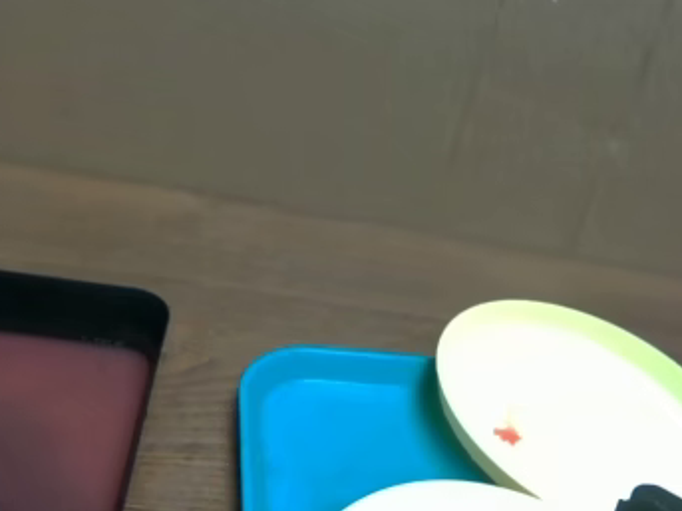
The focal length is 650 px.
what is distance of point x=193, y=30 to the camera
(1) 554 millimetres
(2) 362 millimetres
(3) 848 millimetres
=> 1
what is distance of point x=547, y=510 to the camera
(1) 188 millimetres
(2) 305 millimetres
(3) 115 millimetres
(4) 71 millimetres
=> 2
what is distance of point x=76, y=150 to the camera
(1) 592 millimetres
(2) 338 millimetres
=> 1
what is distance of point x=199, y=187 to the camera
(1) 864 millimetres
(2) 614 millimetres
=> 2
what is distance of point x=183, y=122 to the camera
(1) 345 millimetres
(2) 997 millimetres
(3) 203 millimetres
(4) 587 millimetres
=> 4
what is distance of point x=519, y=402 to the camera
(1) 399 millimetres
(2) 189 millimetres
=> 1
